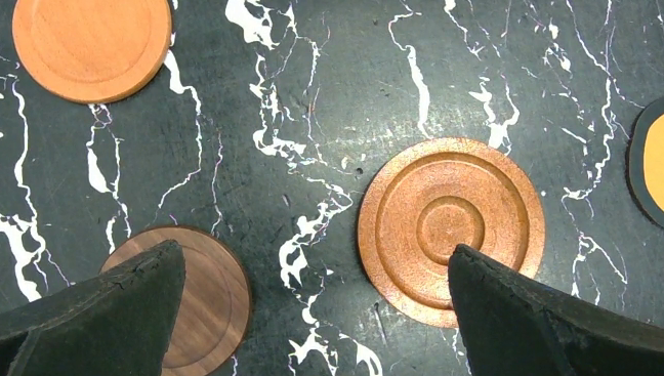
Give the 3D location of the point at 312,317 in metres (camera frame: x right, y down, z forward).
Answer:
(-0.012, 0.076, 0.258)

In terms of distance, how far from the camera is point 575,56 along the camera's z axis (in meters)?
0.28

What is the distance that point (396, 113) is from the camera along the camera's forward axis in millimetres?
268

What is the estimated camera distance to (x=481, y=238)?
26.1 cm

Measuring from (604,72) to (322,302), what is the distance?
0.736ft

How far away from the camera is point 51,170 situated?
0.25 meters

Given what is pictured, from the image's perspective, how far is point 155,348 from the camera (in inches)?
4.76

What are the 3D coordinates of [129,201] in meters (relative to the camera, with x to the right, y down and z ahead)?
(-0.118, 0.008, 0.255)

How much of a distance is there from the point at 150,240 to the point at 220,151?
6.5 centimetres

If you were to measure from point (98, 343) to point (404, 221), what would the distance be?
190mm

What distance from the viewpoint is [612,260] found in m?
0.27

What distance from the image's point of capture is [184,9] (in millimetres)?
264

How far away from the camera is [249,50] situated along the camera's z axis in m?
0.27

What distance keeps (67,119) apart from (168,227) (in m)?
0.09

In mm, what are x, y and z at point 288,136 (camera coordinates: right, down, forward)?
(-26, -30, 263)

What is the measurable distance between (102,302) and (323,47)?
0.692ft

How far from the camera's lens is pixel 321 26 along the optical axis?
0.27 m

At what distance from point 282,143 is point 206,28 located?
0.08m

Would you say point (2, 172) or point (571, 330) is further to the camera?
point (2, 172)

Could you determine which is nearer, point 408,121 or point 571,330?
point 571,330

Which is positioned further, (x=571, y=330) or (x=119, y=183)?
(x=119, y=183)
